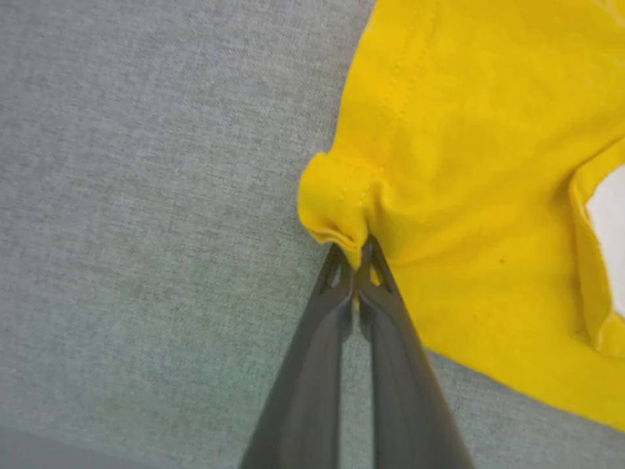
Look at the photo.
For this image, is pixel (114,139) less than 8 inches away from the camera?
yep
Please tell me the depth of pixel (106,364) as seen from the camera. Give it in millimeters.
107 millimeters
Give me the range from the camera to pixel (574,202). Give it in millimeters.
91 millimeters
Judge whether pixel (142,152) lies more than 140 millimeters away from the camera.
nope
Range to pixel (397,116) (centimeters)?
9.5 centimeters
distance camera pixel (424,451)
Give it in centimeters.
4.9 centimeters
